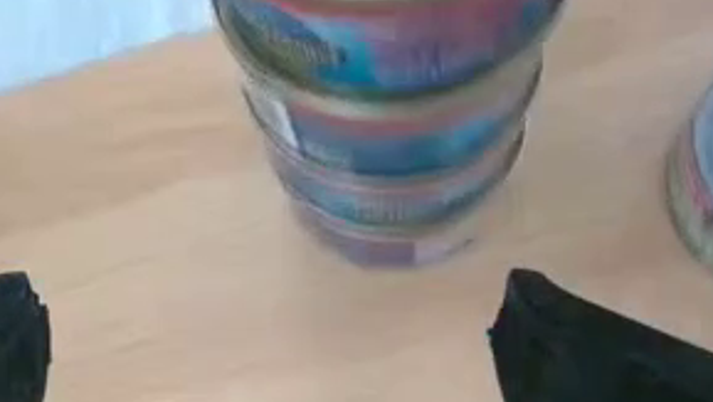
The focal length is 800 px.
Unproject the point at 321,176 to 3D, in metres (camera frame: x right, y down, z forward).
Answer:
(-0.010, -0.007, 0.218)

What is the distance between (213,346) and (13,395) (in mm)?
199

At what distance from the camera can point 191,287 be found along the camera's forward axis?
11.36 inches

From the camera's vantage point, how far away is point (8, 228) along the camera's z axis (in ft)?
0.978

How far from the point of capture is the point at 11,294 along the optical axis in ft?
0.302

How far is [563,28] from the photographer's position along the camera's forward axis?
0.331 meters

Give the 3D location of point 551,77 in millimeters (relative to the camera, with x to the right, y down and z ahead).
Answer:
(71, -47, 321)

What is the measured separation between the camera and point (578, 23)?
332mm

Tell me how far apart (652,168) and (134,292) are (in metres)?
0.190

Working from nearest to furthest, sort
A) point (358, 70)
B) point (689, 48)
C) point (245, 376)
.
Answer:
1. point (358, 70)
2. point (245, 376)
3. point (689, 48)

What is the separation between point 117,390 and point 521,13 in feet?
0.624

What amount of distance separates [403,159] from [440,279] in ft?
0.318

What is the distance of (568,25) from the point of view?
33.2cm

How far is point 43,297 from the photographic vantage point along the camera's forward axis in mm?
287

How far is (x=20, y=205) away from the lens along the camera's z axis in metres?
0.301

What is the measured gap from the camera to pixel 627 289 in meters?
0.289

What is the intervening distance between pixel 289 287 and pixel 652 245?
123mm

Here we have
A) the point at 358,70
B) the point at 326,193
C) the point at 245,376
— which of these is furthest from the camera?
the point at 245,376

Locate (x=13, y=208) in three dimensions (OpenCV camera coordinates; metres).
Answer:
(-0.137, 0.003, 0.301)

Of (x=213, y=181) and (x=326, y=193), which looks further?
(x=213, y=181)

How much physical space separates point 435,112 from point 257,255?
12.9 cm

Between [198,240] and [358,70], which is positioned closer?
[358,70]

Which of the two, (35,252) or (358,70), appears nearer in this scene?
(358,70)
